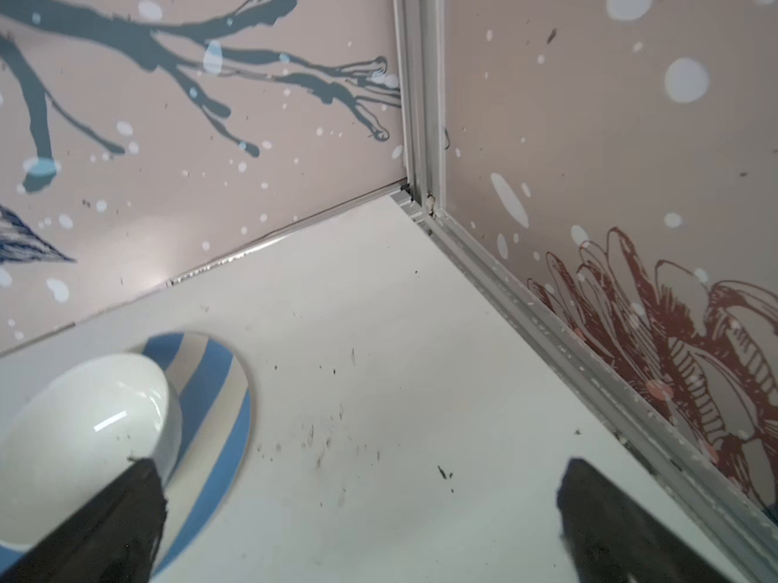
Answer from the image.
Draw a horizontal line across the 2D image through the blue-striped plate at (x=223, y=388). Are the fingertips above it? Nope.
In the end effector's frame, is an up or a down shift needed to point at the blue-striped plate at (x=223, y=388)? Down.
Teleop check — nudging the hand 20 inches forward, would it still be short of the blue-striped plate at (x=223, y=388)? Nope.
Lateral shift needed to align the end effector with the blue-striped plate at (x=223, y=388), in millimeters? Left by 120 millimeters.
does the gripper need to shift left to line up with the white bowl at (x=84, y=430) Yep.
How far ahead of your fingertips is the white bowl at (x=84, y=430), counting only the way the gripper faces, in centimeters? ~14.7 centimeters.
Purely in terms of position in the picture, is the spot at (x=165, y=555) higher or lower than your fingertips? Lower.
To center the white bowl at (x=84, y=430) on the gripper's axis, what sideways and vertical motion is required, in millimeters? Left by 208 millimeters and down by 156 millimeters.
